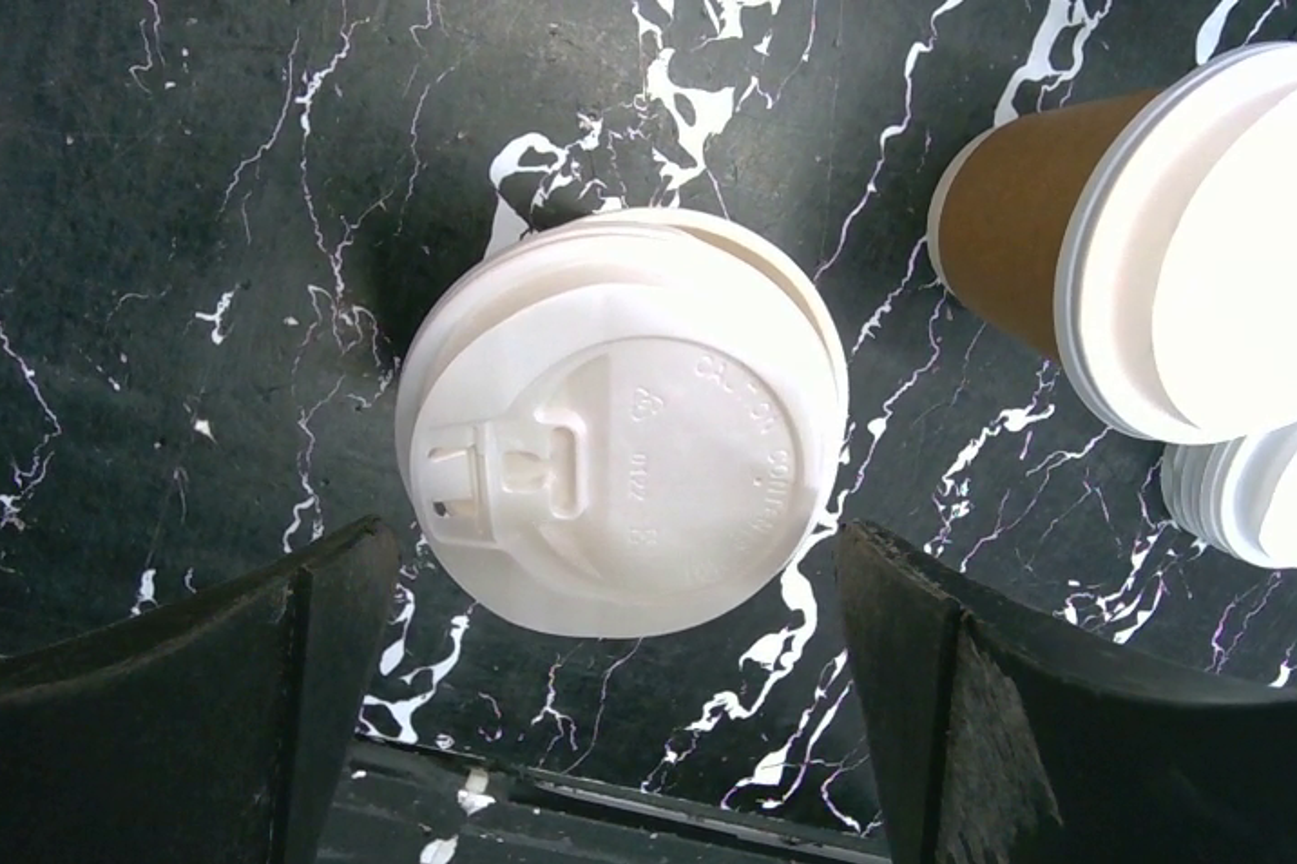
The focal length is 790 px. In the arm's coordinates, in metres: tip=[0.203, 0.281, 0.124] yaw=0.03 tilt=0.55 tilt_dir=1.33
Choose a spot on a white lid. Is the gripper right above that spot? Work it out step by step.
White lid: at (1287, 288)
Going straight down, the gripper lands at: (607, 526)
Offset right in the picture ~ 0.147 m
Offset up in the picture ~ 0.042 m
Picture right, in the arm's axes = (cos(yaw), sin(yaw)) = (cos(0.03), sin(0.03)) = (1.000, 0.030)
Picture up, in the arm's axes = (-sin(yaw), cos(yaw)) = (-0.030, 1.000)
Move = offset right * picture right + offset up * picture up = 0.147 * (1.000, 0.030) + 0.042 * (-0.030, 1.000) = (0.146, 0.046) m
New position = tip + move = (0.203, 0.281) + (0.146, 0.046) = (0.349, 0.327) m
Length of the move = sqrt(0.146**2 + 0.046**2) = 0.153 m
Lined up (within 0.02 m)? 0.153 >= 0.02, so no
